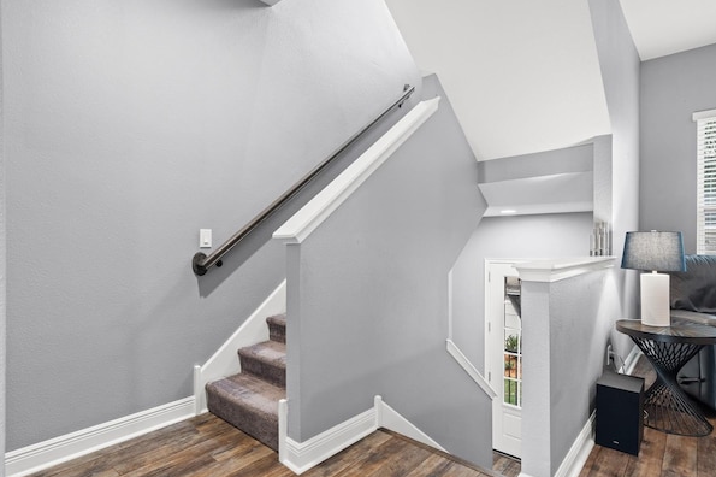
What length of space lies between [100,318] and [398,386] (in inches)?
66.7

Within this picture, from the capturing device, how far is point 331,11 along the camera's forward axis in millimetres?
3552

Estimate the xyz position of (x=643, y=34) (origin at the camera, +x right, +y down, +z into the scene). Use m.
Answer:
(2.68, -1.92, 3.72)

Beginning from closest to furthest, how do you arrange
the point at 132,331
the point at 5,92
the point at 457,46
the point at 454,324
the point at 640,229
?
the point at 5,92 < the point at 132,331 < the point at 457,46 < the point at 640,229 < the point at 454,324

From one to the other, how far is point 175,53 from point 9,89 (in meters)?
0.87

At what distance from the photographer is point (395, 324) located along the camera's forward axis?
2.43 meters

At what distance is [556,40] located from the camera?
2390mm

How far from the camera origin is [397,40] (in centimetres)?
434

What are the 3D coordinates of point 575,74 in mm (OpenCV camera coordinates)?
(1380, -1039, 2510)

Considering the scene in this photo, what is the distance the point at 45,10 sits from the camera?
1.92m

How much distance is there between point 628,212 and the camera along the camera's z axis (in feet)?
11.6

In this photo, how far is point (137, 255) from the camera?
2.23m

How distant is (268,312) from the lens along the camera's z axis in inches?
114

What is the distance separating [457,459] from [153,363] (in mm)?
1728

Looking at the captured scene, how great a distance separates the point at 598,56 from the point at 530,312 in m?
1.74

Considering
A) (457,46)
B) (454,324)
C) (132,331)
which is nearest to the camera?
(132,331)

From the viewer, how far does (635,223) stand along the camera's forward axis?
3992 millimetres

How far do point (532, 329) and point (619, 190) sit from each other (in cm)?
192

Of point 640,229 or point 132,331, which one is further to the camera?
point 640,229

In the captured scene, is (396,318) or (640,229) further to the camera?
(640,229)

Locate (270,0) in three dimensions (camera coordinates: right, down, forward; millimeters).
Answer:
(-624, -1694, 2895)

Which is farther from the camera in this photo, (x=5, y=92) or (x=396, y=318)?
(x=396, y=318)

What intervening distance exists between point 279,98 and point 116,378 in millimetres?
2128
